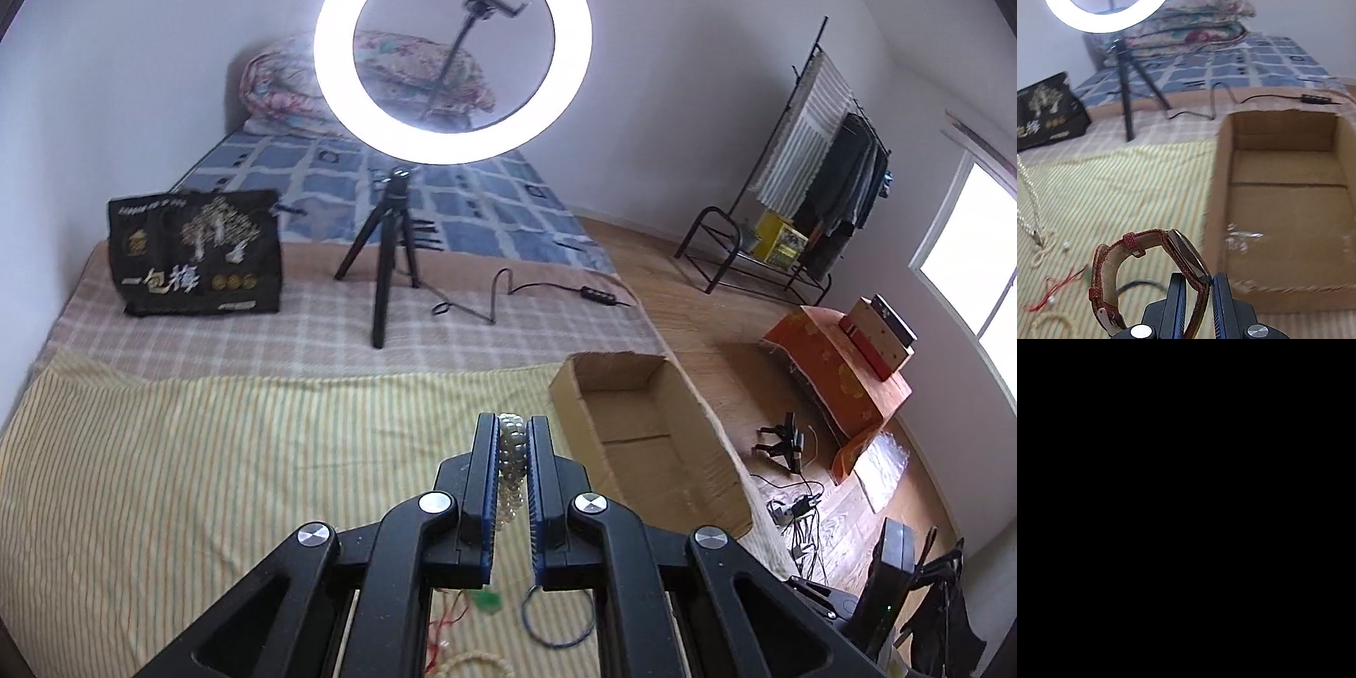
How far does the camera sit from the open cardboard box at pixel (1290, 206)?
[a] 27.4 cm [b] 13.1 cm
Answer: a
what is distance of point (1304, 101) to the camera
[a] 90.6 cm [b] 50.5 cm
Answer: b
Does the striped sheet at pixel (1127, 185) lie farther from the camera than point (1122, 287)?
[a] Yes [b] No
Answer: a
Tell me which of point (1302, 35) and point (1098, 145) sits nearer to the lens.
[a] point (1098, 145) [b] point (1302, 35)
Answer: a
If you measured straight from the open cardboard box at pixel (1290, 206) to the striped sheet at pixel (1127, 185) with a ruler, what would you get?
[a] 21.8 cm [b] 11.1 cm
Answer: a
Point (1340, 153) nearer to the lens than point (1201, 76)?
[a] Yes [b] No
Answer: a
